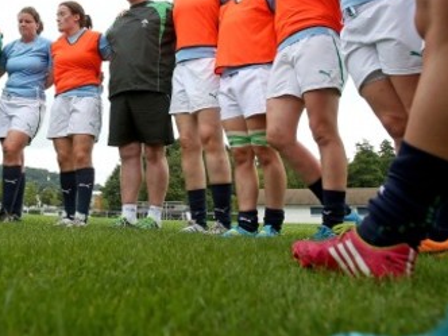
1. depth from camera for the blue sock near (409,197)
Roughly 1.78 m.
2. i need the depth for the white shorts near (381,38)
Roughly 2.93 m.
